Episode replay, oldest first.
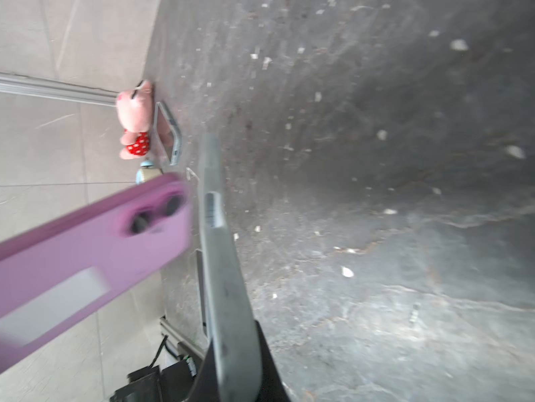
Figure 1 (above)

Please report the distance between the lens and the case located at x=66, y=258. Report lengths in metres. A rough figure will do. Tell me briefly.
Somewhere near 0.08 m.
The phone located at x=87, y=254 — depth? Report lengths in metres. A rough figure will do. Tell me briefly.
The phone located at x=87, y=254 sits about 0.09 m away.
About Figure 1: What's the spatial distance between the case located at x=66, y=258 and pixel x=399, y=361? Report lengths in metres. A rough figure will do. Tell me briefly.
approx 0.20 m
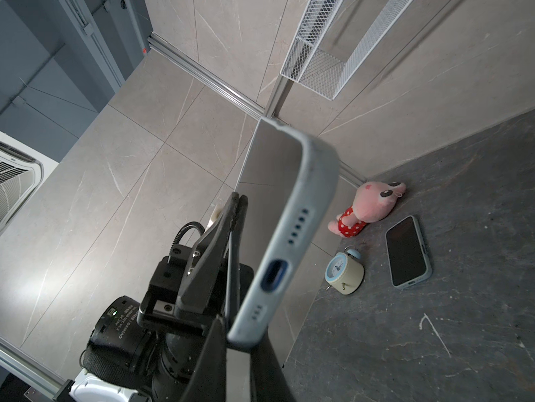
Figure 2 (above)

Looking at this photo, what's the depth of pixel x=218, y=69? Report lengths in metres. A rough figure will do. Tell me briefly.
Close to 0.79 m.
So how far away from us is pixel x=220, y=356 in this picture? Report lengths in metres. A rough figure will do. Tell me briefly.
0.07 m from the camera.
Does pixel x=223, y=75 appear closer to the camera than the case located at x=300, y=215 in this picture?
no
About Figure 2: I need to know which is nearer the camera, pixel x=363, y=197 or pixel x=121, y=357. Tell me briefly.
Pixel x=121, y=357 is the nearer one.
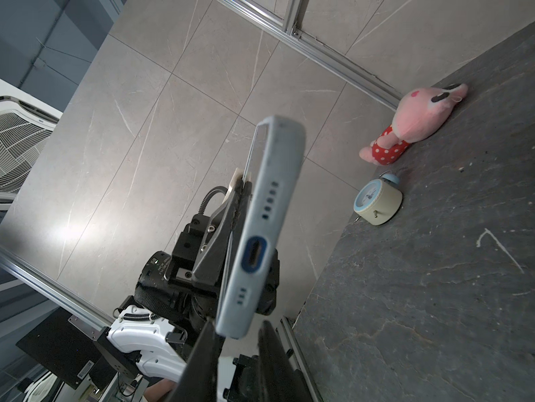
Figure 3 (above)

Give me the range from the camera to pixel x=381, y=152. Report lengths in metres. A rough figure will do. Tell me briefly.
Looks like 0.58 m.
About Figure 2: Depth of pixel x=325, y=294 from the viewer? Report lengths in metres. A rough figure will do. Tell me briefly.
About 0.67 m from the camera.
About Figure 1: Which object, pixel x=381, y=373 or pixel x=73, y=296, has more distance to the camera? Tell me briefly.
Pixel x=381, y=373, it's more distant.
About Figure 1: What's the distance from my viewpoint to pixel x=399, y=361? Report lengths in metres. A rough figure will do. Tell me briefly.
Depth: 0.16 m.
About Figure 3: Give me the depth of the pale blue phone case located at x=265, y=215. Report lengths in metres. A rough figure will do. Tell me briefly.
That's 0.07 m.
